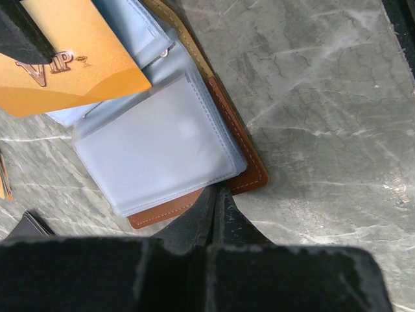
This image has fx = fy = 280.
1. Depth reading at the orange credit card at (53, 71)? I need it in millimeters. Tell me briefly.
About 131 millimeters.
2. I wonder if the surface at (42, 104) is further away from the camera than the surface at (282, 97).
Yes
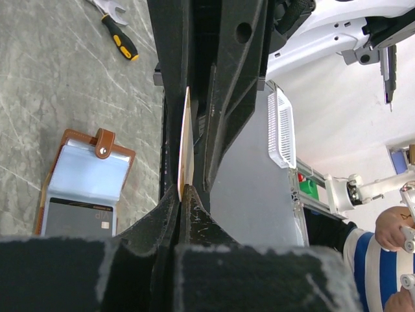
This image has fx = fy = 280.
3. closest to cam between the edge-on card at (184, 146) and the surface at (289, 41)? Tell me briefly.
The edge-on card at (184, 146), by the look of it.
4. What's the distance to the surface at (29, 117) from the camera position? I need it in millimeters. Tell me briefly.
Roughly 338 millimeters.
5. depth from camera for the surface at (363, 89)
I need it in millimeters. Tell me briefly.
Approximately 1501 millimeters.
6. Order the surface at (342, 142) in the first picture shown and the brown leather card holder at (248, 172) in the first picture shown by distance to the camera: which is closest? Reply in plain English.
Looks like the surface at (342, 142) in the first picture shown.
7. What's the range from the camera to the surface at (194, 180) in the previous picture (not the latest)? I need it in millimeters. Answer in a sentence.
The depth is 143 millimeters.
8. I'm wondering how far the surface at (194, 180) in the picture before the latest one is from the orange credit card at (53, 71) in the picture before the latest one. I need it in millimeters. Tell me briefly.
Roughly 81 millimeters in a straight line.
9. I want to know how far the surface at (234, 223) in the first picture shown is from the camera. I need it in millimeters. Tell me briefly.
Roughly 91 millimeters.
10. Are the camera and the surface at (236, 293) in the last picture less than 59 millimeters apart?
Yes
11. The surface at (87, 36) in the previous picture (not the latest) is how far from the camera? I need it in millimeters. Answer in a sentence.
The camera is 118 millimeters from the surface at (87, 36) in the previous picture (not the latest).
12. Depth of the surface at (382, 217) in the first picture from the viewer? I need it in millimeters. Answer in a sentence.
It's 119 millimeters away.
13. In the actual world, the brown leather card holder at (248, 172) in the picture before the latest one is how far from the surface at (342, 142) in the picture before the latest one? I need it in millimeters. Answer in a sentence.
My estimate is 46 millimeters.
